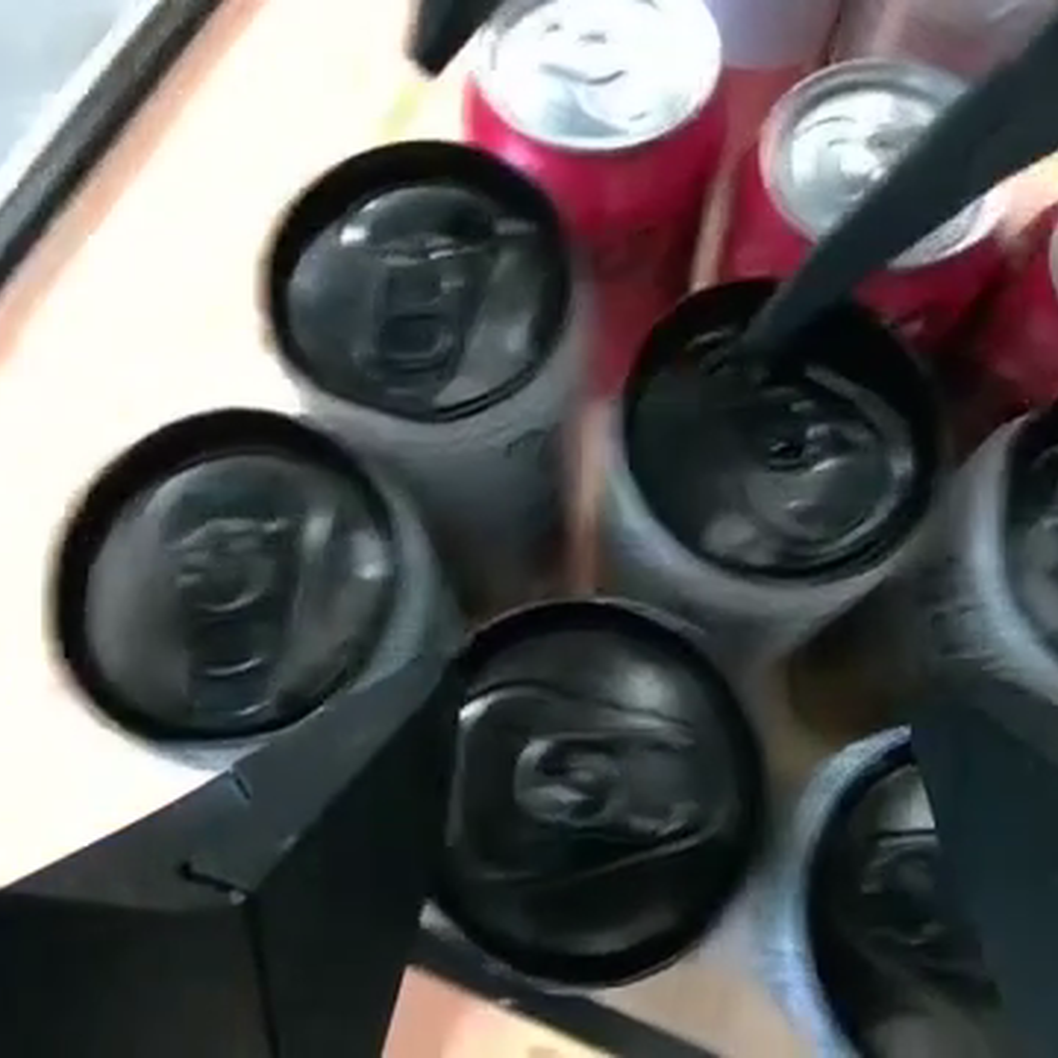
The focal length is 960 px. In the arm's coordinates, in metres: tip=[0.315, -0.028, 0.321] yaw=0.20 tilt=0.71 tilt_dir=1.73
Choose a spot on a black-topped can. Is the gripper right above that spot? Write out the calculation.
Black-topped can: at (592, 780)
Spot straight below the gripper: (676, 742)
Offset right in the picture: about -0.012 m
Offset up in the picture: about -0.006 m
Picture right, in the arm's axes = (cos(yaw), sin(yaw)) = (cos(0.20), sin(0.20)) = (0.980, 0.199)
Picture up, in the arm's axes = (-sin(yaw), cos(yaw)) = (-0.199, 0.980)
Move = offset right * picture right + offset up * picture up = -0.012 * (0.980, 0.199) + (-0.006) * (-0.199, 0.980) = (-0.011, -0.008) m
New position = tip + move = (0.315, -0.028) + (-0.011, -0.008) = (0.304, -0.036) m
Length of the move = sqrt((-0.011)^2 + (-0.008)^2) = 0.014 m
Lined up (within 0.02 m)? 0.014 < 0.02, so yes
